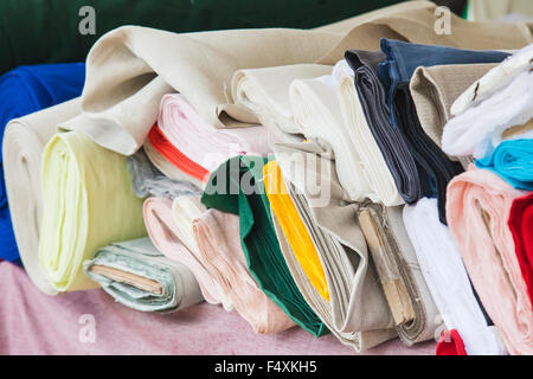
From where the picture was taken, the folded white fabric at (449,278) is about 3.9 feet away.
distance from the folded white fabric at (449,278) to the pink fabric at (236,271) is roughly 1.0 feet
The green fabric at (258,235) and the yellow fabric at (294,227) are 0.3 feet apart.
